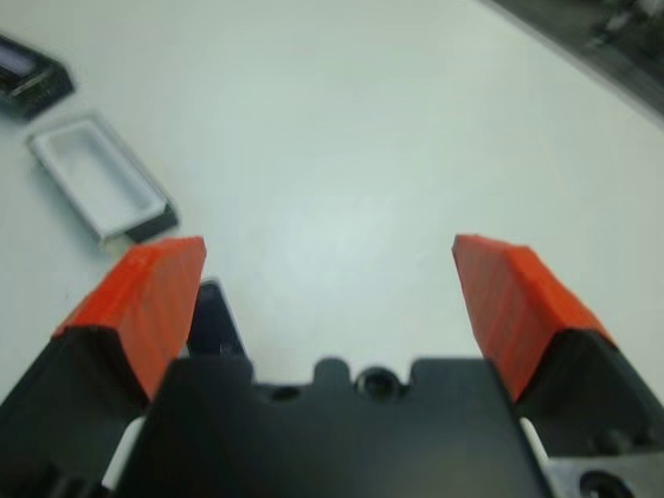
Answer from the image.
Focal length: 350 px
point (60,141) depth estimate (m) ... 0.24
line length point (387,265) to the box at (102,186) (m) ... 0.20
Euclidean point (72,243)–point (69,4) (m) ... 0.29
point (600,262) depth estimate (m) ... 0.29
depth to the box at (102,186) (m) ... 0.23
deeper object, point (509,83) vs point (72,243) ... point (509,83)
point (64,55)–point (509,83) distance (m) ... 0.43
